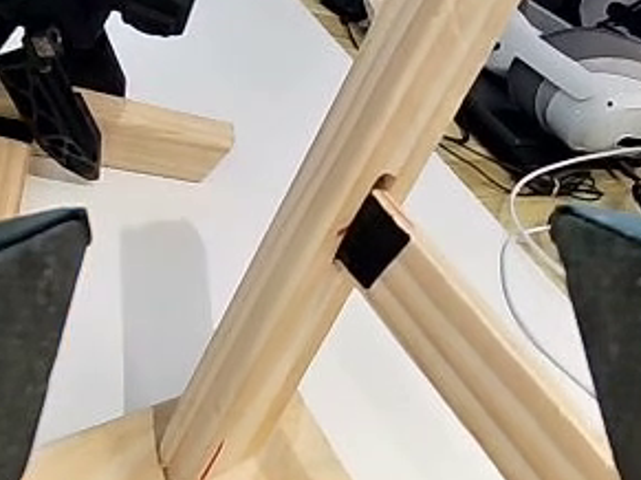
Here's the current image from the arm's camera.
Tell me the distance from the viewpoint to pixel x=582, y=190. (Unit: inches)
26.1 inches
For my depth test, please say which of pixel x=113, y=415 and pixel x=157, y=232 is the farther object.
pixel x=157, y=232
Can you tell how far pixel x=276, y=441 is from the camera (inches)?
10.2 inches
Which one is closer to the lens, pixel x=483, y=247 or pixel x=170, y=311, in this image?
pixel x=170, y=311
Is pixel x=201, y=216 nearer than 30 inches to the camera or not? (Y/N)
Y
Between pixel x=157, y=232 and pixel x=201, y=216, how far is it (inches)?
1.2 inches
